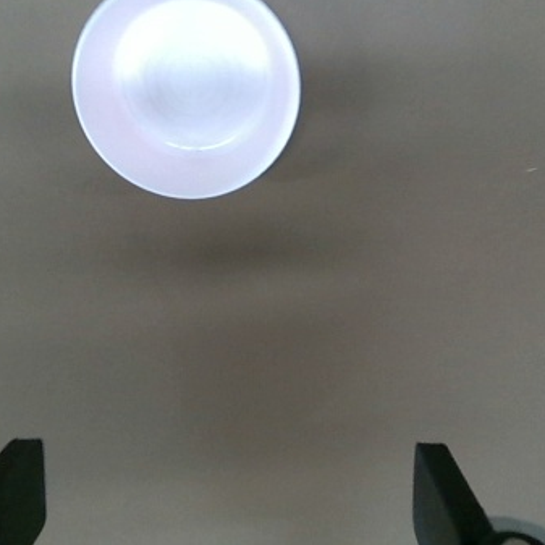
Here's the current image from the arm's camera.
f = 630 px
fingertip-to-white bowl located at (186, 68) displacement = 1.6 inches left, then 5.2 inches up, then 8.8 inches forward
